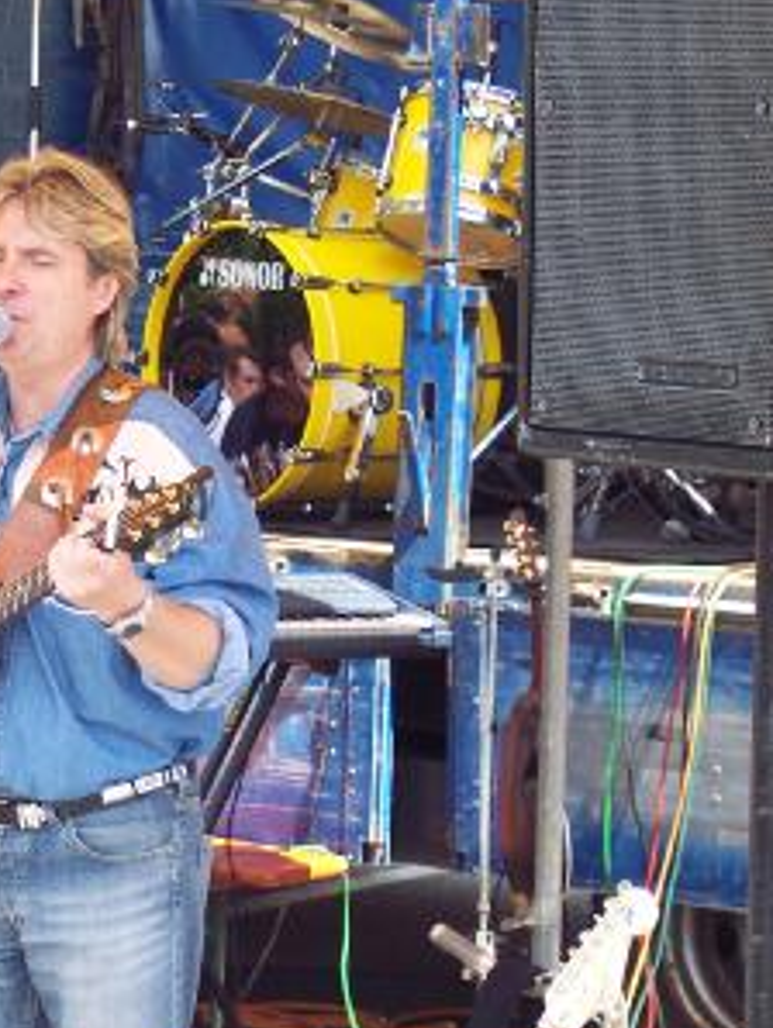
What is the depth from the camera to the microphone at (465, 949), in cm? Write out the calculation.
Edges: (427, 936), (492, 966)
Physical size parallel to the image plane: about 12.3 cm
Size in the image = sqrt((492 - 427)^2 + (966 - 936)^2) = 72 px
Focal length: about 4550 px
Depth = focal length * physical size / size in the image = 4550 * 12.3 / 72 = 777.3 cm
